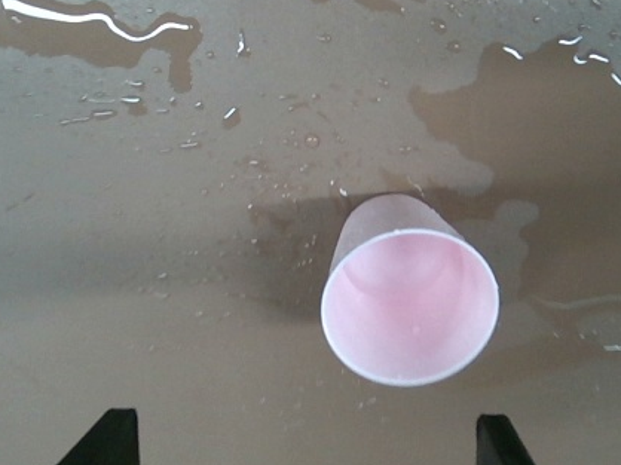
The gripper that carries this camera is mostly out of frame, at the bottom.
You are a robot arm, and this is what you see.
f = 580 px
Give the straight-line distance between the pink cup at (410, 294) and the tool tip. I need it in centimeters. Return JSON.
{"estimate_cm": 16.7}
